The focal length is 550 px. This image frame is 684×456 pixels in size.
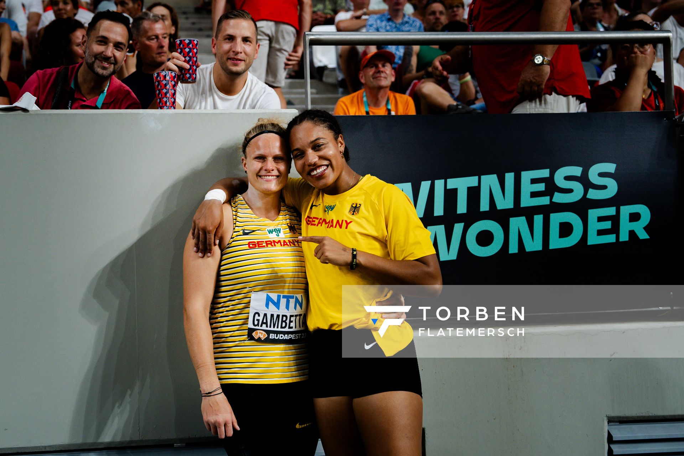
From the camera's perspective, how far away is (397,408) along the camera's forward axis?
2230 millimetres

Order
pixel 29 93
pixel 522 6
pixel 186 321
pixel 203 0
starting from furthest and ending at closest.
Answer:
pixel 203 0 > pixel 522 6 > pixel 29 93 > pixel 186 321

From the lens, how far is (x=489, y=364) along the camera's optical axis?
9.82 ft

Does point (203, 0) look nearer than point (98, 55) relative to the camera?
No

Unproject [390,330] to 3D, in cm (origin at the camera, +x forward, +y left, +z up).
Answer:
(234, -21, -43)

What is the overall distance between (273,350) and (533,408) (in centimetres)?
153

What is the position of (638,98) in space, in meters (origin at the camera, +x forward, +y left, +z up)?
(3.44, -1.85, 0.81)

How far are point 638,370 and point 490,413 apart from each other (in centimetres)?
86

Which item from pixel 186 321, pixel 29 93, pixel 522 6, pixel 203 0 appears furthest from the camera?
pixel 203 0

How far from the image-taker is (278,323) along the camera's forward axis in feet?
7.99

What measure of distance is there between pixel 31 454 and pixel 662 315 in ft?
11.6

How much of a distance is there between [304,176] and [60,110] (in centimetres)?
145

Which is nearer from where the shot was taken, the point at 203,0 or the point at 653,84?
the point at 653,84

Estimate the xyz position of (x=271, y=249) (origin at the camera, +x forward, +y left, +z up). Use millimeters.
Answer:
(2486, 319, -99)

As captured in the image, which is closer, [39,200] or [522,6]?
[39,200]

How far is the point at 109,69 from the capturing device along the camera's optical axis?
3.33m

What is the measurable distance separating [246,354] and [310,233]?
60 cm

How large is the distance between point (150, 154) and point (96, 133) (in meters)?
0.29

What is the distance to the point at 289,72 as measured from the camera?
268 inches

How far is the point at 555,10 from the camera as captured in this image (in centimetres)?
317

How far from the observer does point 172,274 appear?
2949 mm

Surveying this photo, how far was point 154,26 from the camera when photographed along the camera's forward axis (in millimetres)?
4480

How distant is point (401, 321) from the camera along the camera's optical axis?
2.38 m
